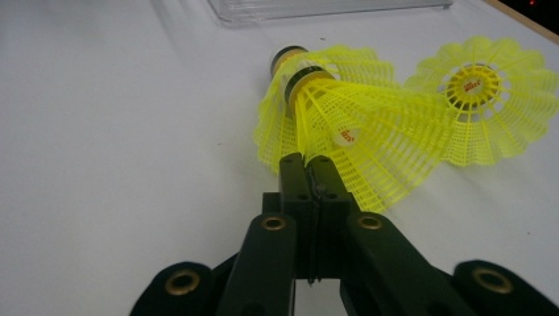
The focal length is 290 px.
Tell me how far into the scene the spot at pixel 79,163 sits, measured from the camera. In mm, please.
approximately 125 millimeters

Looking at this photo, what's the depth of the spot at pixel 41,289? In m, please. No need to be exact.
approximately 0.10 meters

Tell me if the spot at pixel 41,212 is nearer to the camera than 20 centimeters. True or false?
true

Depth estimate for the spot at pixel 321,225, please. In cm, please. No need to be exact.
approximately 7 centimeters

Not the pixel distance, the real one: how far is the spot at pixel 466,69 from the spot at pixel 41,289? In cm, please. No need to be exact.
approximately 22 centimeters

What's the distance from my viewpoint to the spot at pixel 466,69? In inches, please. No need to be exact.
approximately 6 inches

